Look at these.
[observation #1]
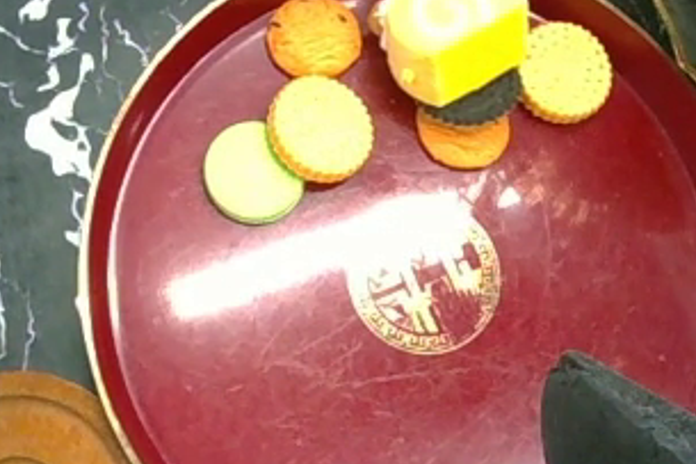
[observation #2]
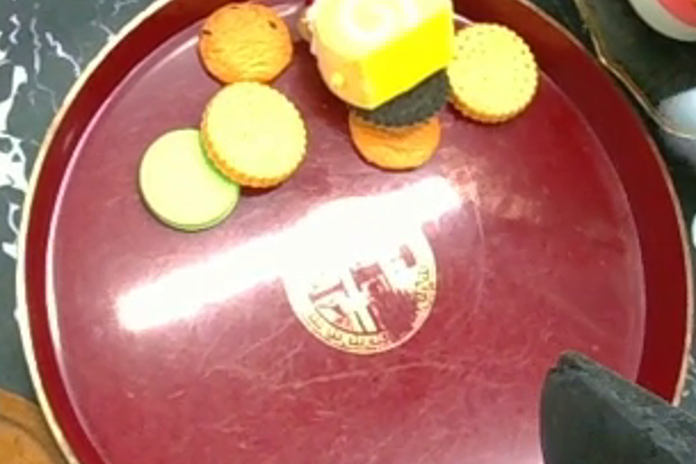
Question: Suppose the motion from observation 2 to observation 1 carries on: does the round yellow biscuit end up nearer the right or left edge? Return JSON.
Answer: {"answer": "left"}

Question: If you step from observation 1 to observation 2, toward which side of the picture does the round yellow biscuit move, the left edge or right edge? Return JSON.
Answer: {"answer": "right edge"}

